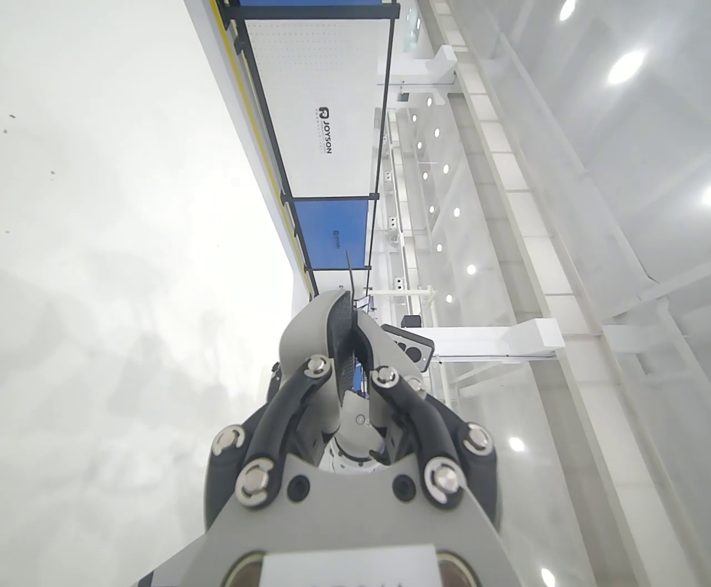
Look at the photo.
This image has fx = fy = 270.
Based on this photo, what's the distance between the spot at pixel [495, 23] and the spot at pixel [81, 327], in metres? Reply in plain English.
Around 6.85 meters.
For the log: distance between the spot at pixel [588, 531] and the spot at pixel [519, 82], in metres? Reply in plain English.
I get 6.11 meters.
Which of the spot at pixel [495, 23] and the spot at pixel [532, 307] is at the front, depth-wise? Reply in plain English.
Closer: the spot at pixel [532, 307]
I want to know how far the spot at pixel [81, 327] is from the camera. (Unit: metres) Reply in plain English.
Around 0.18 meters.
